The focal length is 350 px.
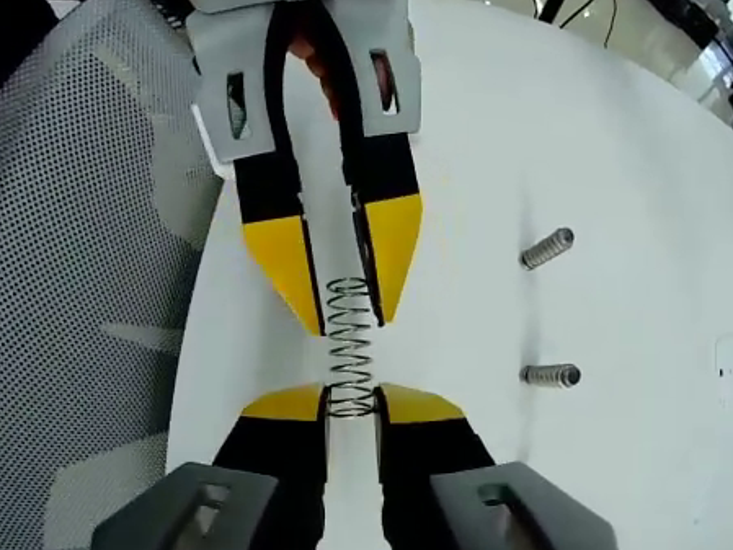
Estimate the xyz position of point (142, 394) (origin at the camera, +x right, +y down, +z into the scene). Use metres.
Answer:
(-0.166, 0.094, 0.211)

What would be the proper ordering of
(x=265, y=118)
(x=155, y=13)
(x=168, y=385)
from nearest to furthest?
(x=265, y=118), (x=155, y=13), (x=168, y=385)

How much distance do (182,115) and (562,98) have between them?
15.84 inches

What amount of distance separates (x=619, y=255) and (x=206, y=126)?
1.144 ft

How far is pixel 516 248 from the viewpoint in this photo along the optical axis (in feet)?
0.856

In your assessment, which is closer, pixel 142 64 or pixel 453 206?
pixel 142 64

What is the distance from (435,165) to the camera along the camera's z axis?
277mm

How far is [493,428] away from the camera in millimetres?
216

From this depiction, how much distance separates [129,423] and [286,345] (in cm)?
13.8

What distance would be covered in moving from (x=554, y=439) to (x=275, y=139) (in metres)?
0.268

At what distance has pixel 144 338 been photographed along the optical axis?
8.55 inches

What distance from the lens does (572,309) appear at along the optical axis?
25.0 centimetres

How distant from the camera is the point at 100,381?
17.7cm

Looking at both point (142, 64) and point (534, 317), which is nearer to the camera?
point (142, 64)

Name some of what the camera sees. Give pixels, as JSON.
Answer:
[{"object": "spring", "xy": [350, 346]}]

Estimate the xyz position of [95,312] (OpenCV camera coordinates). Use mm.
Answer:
(-176, 28, 176)

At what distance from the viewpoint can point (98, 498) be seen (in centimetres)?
14.3

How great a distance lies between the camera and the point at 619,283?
0.263m
